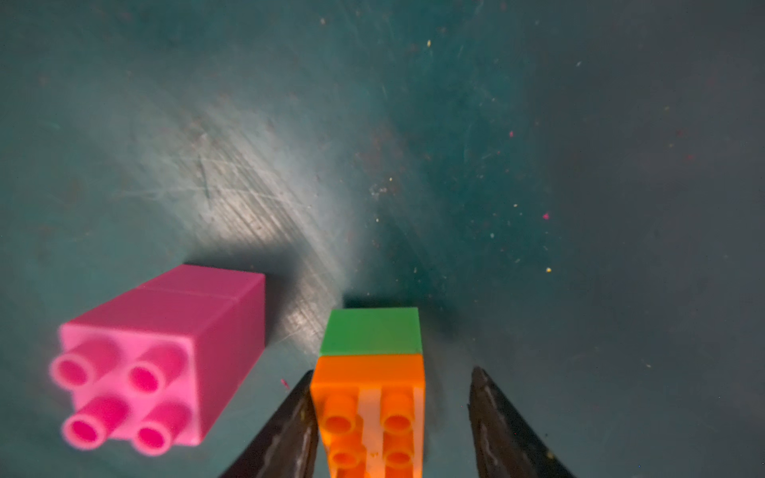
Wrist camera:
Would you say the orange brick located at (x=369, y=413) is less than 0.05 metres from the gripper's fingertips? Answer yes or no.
yes
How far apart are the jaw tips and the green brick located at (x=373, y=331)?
2.3 centimetres
